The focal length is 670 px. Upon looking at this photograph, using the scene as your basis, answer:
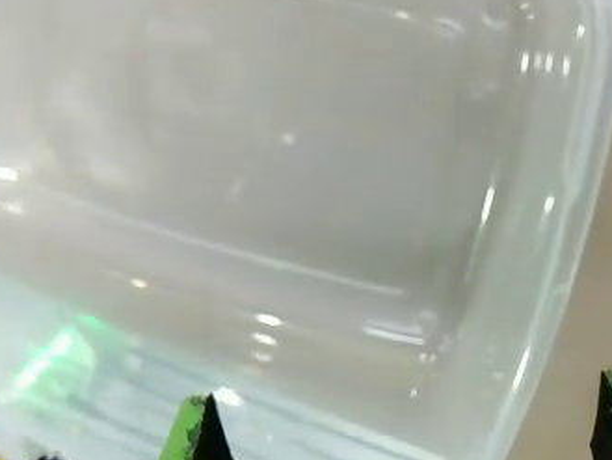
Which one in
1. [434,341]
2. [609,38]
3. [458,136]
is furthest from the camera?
[434,341]

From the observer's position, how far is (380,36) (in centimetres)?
23.8

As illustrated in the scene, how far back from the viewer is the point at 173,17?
0.869ft

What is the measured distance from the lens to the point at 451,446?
0.295 metres

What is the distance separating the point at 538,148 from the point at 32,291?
27.5cm

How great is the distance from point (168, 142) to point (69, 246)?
0.088 metres

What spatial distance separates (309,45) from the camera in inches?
9.82

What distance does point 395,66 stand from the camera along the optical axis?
241 mm

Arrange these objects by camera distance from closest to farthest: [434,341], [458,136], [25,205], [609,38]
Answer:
[609,38], [458,136], [434,341], [25,205]

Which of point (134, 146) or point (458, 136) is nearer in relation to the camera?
point (458, 136)

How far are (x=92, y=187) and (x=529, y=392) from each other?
22.0cm

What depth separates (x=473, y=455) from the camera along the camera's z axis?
292mm

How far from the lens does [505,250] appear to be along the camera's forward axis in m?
0.251

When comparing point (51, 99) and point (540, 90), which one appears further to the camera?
point (51, 99)

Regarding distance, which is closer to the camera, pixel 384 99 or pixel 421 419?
pixel 384 99

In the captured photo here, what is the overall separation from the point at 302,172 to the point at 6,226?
18.0 cm

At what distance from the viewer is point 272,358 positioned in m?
0.311

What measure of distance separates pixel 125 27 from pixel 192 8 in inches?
1.36

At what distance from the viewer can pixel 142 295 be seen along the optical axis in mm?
326

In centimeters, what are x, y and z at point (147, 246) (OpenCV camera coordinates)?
(-7.5, 0.8, 31.3)

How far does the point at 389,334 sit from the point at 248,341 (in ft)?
0.228

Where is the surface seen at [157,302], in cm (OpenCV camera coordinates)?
(-7.3, 3.5, 32.4)

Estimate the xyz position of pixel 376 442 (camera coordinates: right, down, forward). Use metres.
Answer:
(0.032, 0.101, 0.310)
